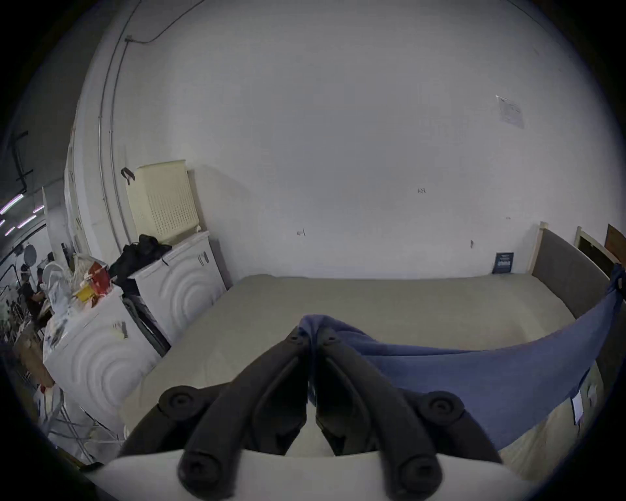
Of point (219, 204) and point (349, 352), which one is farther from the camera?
point (219, 204)
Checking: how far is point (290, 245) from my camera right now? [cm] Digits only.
106.8
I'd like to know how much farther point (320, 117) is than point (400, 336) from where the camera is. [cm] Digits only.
15.0
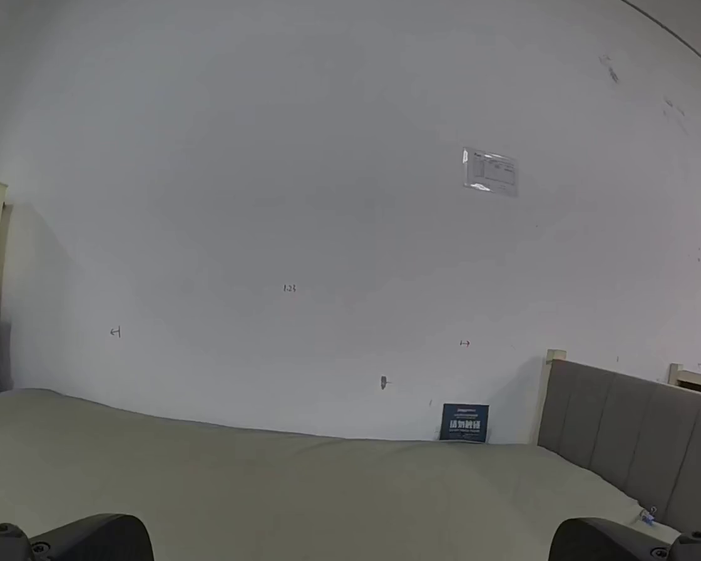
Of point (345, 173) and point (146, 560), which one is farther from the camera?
point (345, 173)
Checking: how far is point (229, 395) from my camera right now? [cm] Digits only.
109.9
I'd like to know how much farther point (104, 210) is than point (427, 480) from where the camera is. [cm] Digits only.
40.0
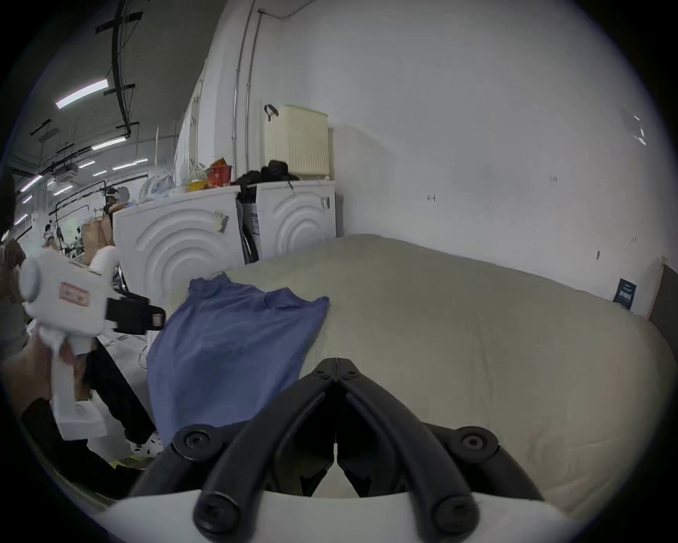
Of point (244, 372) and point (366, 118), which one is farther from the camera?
point (366, 118)
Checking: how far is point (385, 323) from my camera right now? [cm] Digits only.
40.7
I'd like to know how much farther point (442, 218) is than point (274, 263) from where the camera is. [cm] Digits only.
16.9
